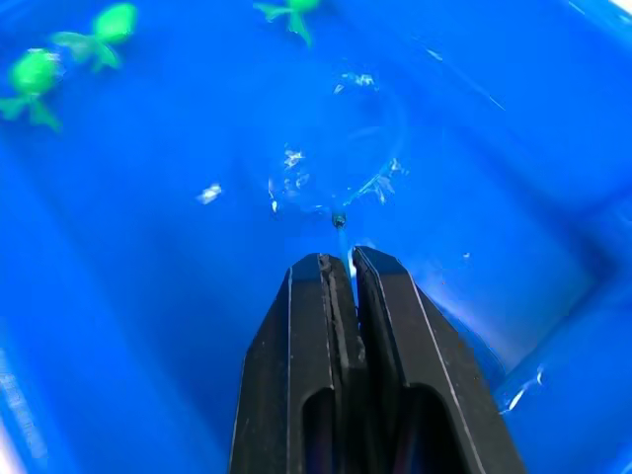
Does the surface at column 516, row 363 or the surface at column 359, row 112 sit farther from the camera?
The surface at column 359, row 112.
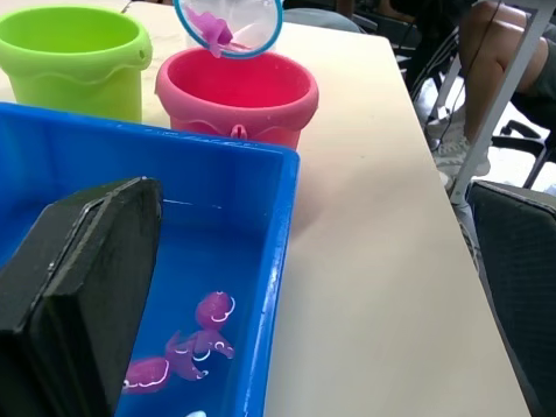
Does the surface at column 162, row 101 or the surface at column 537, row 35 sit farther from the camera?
The surface at column 537, row 35.
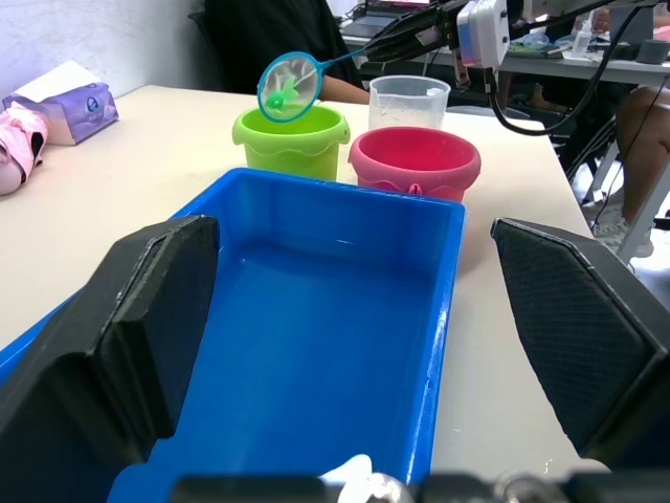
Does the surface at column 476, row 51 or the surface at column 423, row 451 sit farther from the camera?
The surface at column 476, row 51.
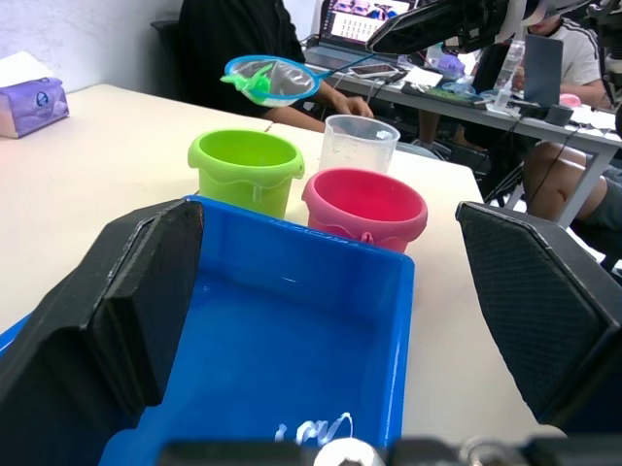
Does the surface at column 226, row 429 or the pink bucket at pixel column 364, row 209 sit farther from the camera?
The pink bucket at pixel column 364, row 209.
